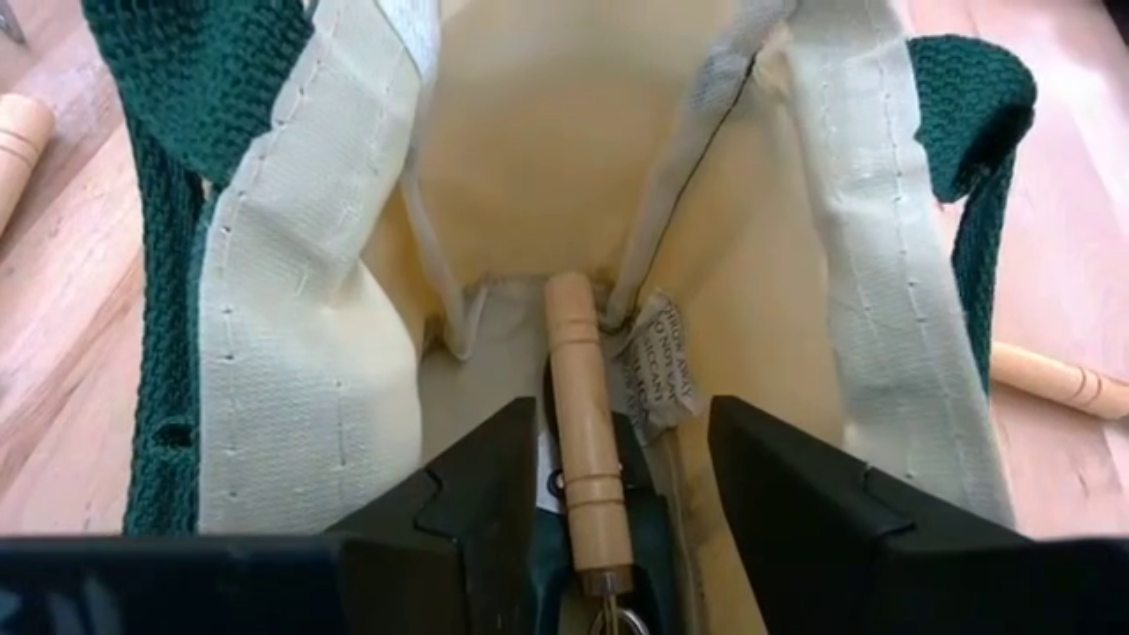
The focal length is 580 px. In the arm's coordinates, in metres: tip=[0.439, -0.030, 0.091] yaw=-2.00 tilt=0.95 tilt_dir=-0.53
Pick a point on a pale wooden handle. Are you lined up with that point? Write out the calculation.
Pale wooden handle: at (37, 115)
Where the gripper would land if lowered straight down: (581, 498)
Error right in the image ~ -0.202 m
Error up in the image ~ 0.136 m
Image right, in the arm's axes = (cos(yaw), sin(yaw)) = (cos(-2.00), sin(-2.00)) = (-0.416, -0.909)
Image up, in the arm's axes = (-sin(yaw), cos(yaw)) = (0.909, -0.416)
Move = error right * image right + error up * image up = -0.202 * (-0.416, -0.909) + 0.136 * (0.909, -0.416) = (0.208, 0.127) m
Target = tip + move = (0.439, -0.030) + (0.208, 0.127) = (0.647, 0.097) m
Distance to move = sqrt(0.208**2 + 0.127**2) = 0.244 m
Lined up (within 0.02 m)? 0.244 >= 0.02, so no
